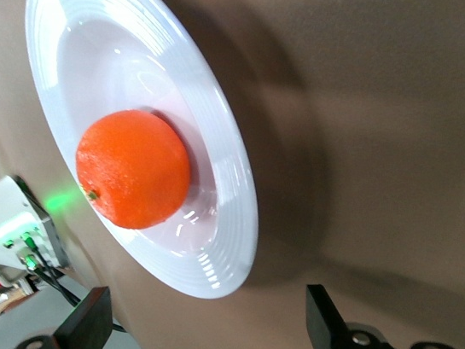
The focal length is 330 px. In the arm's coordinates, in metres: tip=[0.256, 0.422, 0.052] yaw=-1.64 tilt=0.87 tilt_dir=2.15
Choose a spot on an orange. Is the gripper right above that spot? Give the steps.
Orange: pixel (131, 156)
Where the gripper would land: (236, 266)
Error right in the picture ~ -0.068 m
Error up in the picture ~ 0.045 m
Picture right, in the arm's axes = (cos(yaw), sin(yaw)) = (cos(-1.64), sin(-1.64)) = (-0.069, -0.998)
Picture up, in the arm's axes = (-sin(yaw), cos(yaw)) = (0.998, -0.069)
Move = error right * picture right + error up * picture up = -0.068 * (-0.069, -0.998) + 0.045 * (0.998, -0.069) = (0.050, 0.065) m
Goal = tip + move = (0.256, 0.422) + (0.050, 0.065) = (0.306, 0.487) m
Length of the move = sqrt(0.050**2 + 0.065**2) = 0.082 m
Lined up (within 0.02 m)? 0.082 >= 0.02, so no
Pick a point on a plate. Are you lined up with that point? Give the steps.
Plate: pixel (111, 51)
Where the gripper would land: (236, 266)
Error right in the picture ~ -0.121 m
Error up in the picture ~ 0.088 m
Picture right, in the arm's axes = (cos(yaw), sin(yaw)) = (cos(-1.64), sin(-1.64)) = (-0.069, -0.998)
Picture up, in the arm's axes = (-sin(yaw), cos(yaw)) = (0.998, -0.069)
Move = error right * picture right + error up * picture up = -0.121 * (-0.069, -0.998) + 0.088 * (0.998, -0.069) = (0.096, 0.115) m
Goal = tip + move = (0.256, 0.422) + (0.096, 0.115) = (0.352, 0.537) m
Length of the move = sqrt(0.096**2 + 0.115**2) = 0.150 m
Lined up (within 0.02 m)? 0.150 >= 0.02, so no
